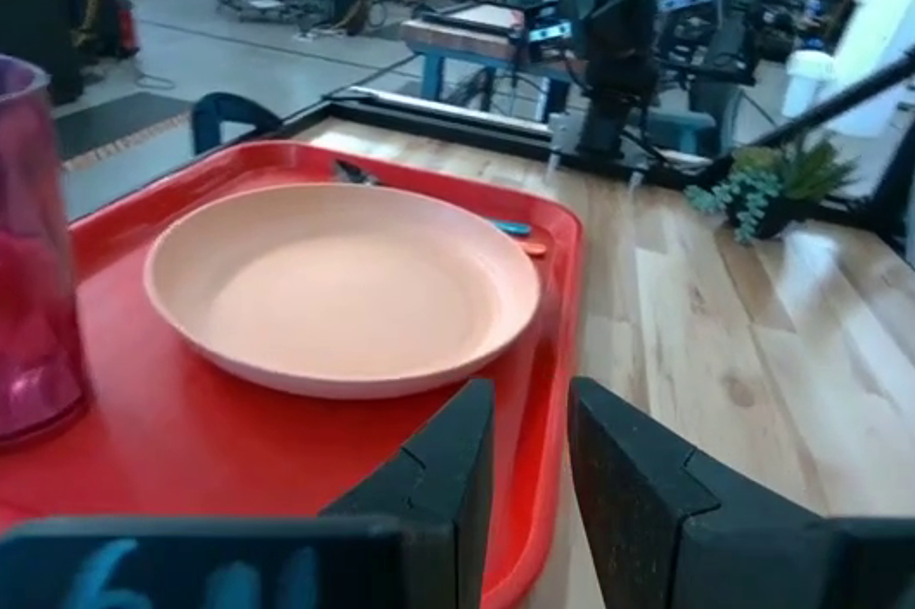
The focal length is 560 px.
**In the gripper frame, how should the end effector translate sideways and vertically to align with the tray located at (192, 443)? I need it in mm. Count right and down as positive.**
(-158, 103)

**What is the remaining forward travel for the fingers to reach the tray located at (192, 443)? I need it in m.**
0.14

